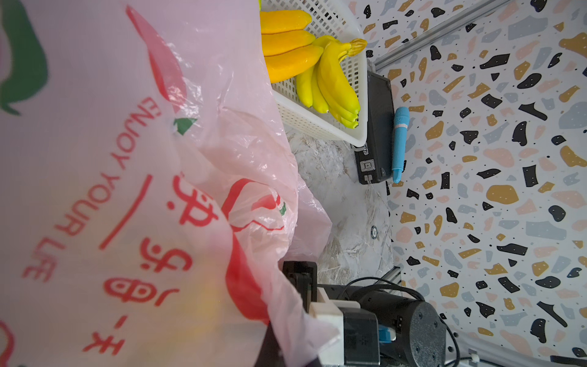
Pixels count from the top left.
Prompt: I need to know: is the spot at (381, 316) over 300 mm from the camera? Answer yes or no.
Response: no

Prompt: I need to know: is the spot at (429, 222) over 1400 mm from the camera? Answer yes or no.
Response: no

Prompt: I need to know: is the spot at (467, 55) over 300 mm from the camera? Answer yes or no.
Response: yes

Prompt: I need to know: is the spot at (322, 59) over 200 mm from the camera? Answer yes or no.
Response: yes

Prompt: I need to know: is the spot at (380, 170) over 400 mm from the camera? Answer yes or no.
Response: yes

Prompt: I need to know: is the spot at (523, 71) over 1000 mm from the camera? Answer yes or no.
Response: no

